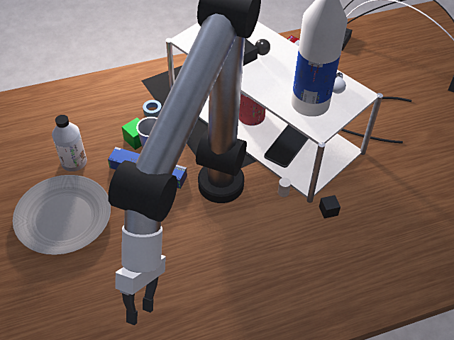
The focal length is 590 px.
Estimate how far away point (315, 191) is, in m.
1.44
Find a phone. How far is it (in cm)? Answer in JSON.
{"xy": [286, 146], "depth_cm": 151.6}
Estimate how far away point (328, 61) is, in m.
1.20
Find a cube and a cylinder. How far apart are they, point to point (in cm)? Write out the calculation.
Cube: pixel (329, 206), depth ≈ 137.8 cm
Cylinder: pixel (284, 187), depth ≈ 140.7 cm
Difference across the image ≈ 11.2 cm
Depth difference = 140.7 − 137.8 = 2.9 cm
Total distance = √(difference across the image² + depth difference²) = √(11.2² + 2.9²) = 11.6 cm
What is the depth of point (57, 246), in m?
1.33
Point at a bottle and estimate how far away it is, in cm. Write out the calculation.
Pixel: (69, 144)
Opposite edges: (55, 146), (81, 138)
Apparent size = √((81 − 55)² + (146 − 138)²) = 27 px
Actual size ≈ 6.3 cm
Distance from the camera = focal length × actual size ÷ apparent size = 590 × 6.3 ÷ 27 = 137.7 cm
